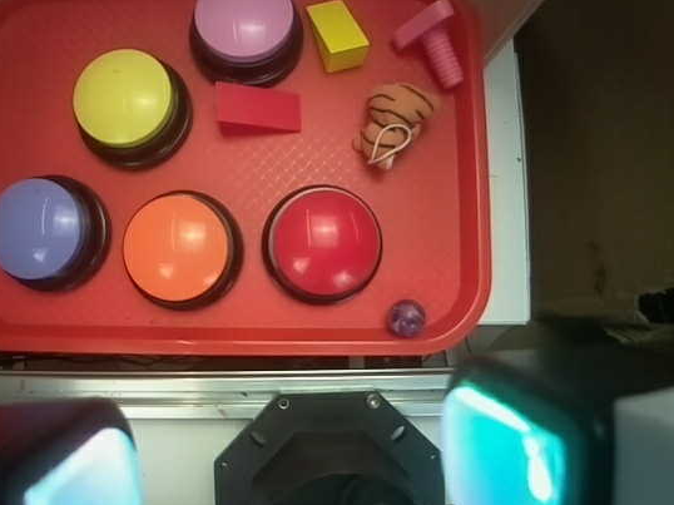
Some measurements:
<question>What depth does the camera see the tiger at column 392, row 119 at? Round it.</question>
<answer>11 inches</answer>
<question>How wide does the tiger at column 392, row 119 measure? Round it.</question>
<answer>2 inches</answer>
